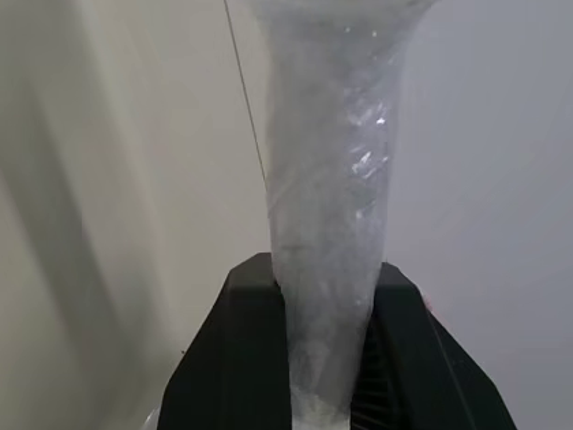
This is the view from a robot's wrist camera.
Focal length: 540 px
Q: Find the depth of the surface at (369, 414). Answer in a sentence.
A: The depth at the surface at (369, 414) is 7.0 cm.
Q: Distance of the surface at (369, 414) relative to the surface at (313, 58)? Answer in a sentence.
A: The Euclidean distance from the surface at (313, 58) to the surface at (369, 414) measures 4.6 cm.
Q: Depth of the surface at (315, 160) from the viewer? Answer in a sentence.
A: The depth at the surface at (315, 160) is 6.5 cm.
Q: Are the camera and the surface at (313, 58) separated by more than 10 cm? (Y/N)
A: N
Q: what depth is the surface at (270, 396) at
Answer in a sentence.
A: The distance from the camera to the surface at (270, 396) is 6.1 cm.
Q: Between the surface at (358, 230) and the surface at (294, 93), how far is it? Answer in a sentence.
A: The surface at (294, 93) and the surface at (358, 230) are 1.9 cm apart.
Q: If you measured straight from the surface at (356, 191) to the surface at (315, 160) with a ruler, what would you get? Answer in a sentence.
A: As the crow flies, the surface at (356, 191) to the surface at (315, 160) is 0.7 cm.
